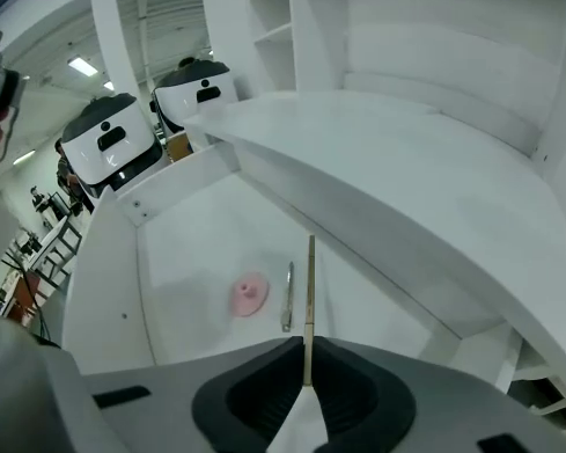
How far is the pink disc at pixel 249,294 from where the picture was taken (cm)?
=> ~19.2 cm
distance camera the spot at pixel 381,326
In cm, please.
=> ~14.6 cm
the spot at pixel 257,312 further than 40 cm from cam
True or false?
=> False
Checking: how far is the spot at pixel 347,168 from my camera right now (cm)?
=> ~12.0 cm
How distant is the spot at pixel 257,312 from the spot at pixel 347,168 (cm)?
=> ~17.2 cm
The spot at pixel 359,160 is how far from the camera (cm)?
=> ~12.8 cm
